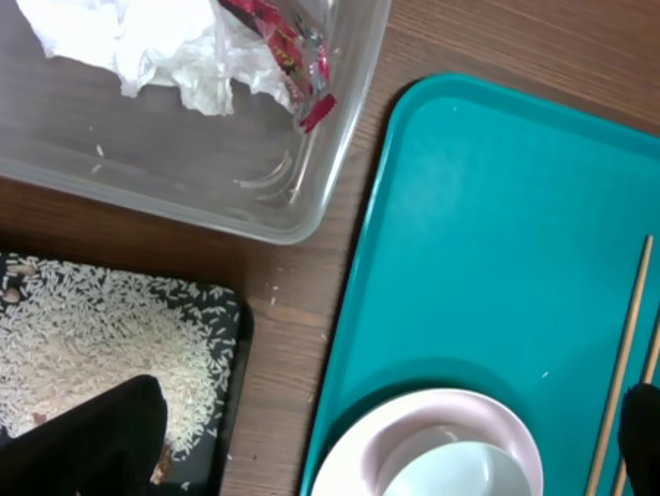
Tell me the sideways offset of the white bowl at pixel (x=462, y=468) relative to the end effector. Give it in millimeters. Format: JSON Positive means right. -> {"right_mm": 56}
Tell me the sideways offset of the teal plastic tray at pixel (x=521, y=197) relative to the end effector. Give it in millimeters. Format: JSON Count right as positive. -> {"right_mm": 100}
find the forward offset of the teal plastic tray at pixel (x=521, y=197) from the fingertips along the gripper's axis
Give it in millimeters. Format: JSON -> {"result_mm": 279}
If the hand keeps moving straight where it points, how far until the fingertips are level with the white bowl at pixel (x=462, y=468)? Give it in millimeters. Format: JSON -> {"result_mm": 191}
